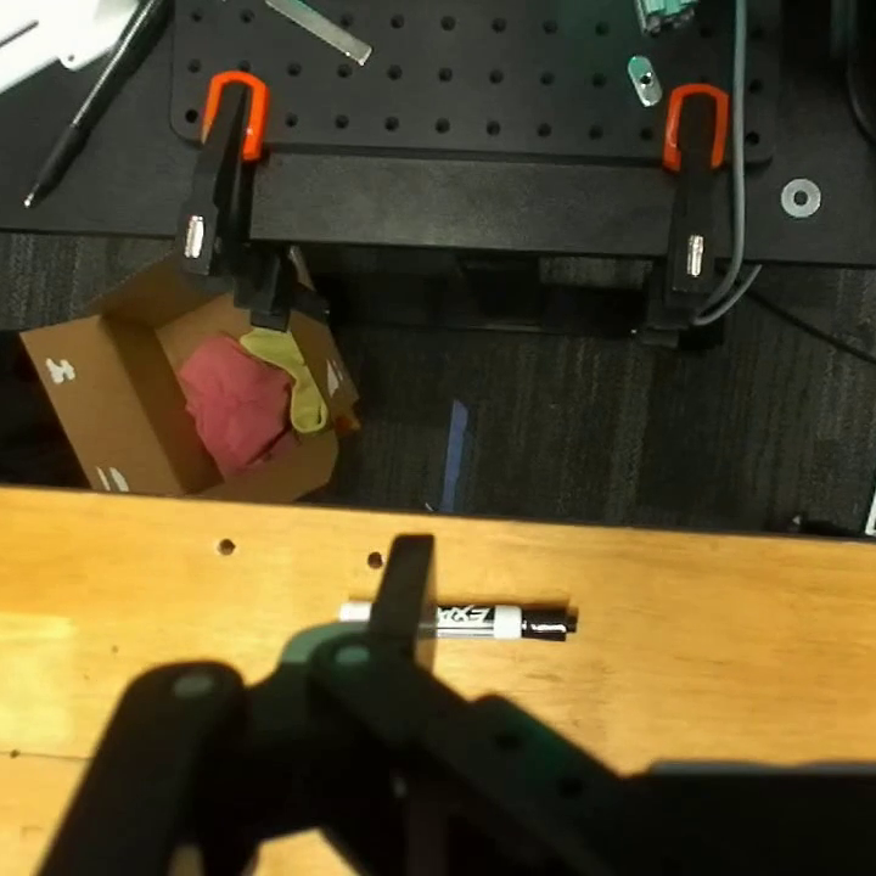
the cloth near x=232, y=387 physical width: 14.0 centimeters
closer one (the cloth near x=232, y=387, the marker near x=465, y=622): the marker
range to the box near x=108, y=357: 109.5 centimeters
